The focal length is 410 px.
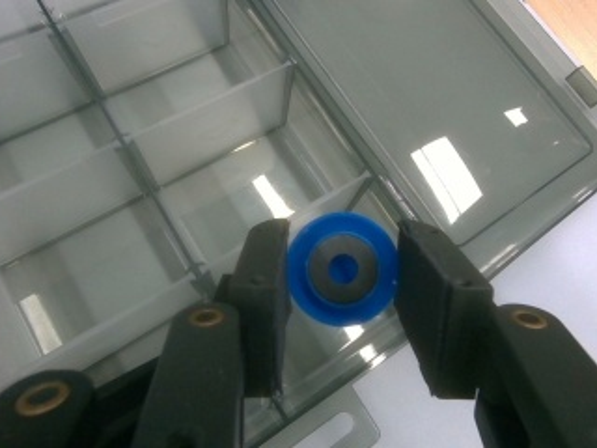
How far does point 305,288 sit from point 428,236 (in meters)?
0.03

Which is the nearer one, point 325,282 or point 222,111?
point 325,282

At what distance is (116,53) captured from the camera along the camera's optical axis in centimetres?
15.6

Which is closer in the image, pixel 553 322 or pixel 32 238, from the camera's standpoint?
pixel 553 322

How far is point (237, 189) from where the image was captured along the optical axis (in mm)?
167

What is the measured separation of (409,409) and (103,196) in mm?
137

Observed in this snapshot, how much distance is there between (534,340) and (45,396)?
0.07 m

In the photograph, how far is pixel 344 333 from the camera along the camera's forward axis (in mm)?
155

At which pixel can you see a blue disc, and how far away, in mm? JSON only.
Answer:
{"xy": [342, 269], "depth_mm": 90}

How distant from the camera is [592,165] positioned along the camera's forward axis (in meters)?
0.18

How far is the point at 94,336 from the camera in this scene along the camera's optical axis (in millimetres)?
114

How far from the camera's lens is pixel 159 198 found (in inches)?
6.32

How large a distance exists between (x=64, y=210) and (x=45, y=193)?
0.01m

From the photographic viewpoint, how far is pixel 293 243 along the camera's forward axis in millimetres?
90

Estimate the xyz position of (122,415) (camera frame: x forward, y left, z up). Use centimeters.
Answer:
(6.3, 2.7, -3.0)

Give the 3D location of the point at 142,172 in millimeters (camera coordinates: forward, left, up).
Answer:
(140, 54, 18)

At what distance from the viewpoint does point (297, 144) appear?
0.17m

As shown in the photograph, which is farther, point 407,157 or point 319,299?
point 407,157
